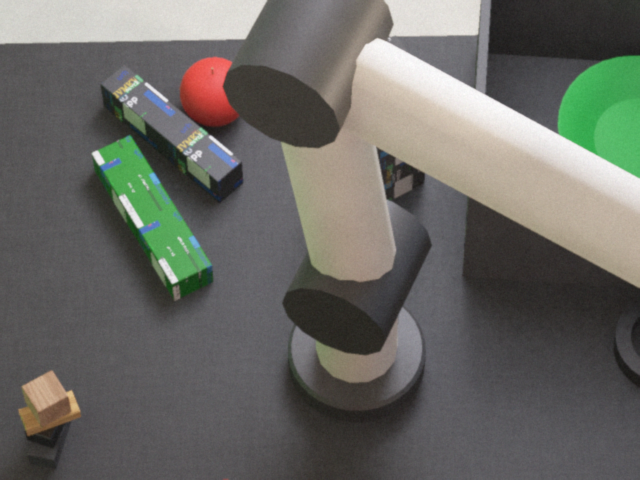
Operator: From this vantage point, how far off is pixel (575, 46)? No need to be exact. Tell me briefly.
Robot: 259 cm, roughly.
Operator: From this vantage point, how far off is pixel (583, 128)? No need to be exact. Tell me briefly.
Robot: 248 cm, roughly.
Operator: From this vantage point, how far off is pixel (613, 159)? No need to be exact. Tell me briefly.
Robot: 247 cm, roughly.
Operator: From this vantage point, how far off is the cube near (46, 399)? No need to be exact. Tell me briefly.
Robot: 229 cm, roughly.
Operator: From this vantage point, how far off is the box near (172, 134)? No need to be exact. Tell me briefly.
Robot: 251 cm, roughly.
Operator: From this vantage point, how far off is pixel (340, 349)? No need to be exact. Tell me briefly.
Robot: 227 cm, roughly.
